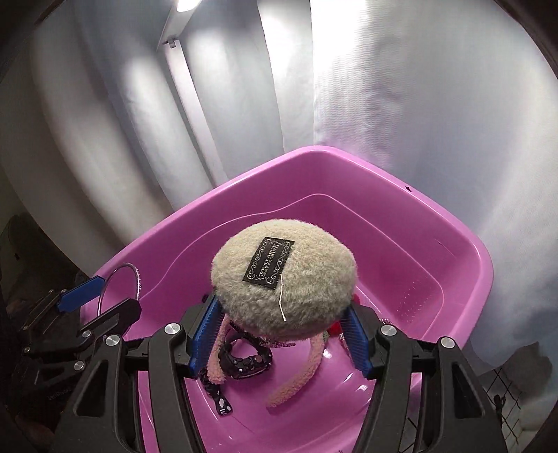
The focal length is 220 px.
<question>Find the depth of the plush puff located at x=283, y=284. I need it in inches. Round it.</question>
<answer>Around 4 in.</answer>
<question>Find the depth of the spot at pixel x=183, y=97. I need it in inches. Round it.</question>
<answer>Around 11 in.</answer>
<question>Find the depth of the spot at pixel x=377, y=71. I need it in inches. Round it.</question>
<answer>Around 5 in.</answer>
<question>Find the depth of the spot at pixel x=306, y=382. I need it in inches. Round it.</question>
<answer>Around 9 in.</answer>
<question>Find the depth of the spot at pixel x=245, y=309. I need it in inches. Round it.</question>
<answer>Around 4 in.</answer>
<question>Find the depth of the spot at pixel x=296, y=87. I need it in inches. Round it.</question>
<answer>Around 11 in.</answer>
